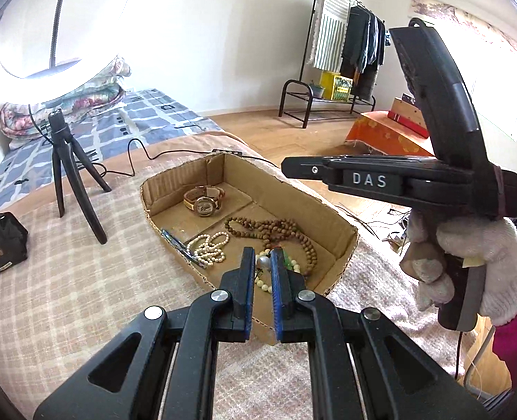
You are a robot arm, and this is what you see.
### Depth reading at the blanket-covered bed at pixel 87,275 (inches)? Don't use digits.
eight inches

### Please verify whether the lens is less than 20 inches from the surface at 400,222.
no

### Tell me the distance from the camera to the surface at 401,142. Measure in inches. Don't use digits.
forty-six inches

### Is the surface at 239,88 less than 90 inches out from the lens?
yes

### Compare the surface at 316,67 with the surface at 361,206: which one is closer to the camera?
the surface at 361,206

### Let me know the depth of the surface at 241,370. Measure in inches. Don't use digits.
seven inches

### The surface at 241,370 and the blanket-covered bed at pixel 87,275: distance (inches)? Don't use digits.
nine inches

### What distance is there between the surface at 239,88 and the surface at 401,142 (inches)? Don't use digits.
fifty-five inches

